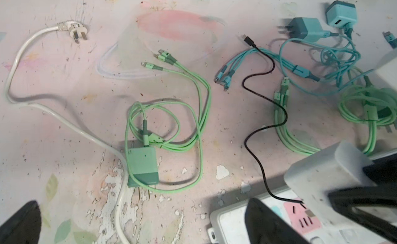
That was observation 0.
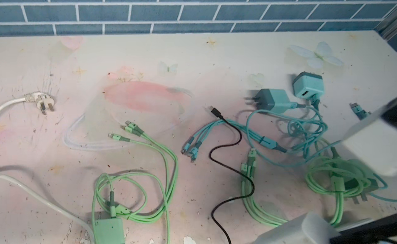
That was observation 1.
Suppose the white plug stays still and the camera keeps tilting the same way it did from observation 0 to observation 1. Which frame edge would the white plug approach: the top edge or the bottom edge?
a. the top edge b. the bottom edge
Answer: b
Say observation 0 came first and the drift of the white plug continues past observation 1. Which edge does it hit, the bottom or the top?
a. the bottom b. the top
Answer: a
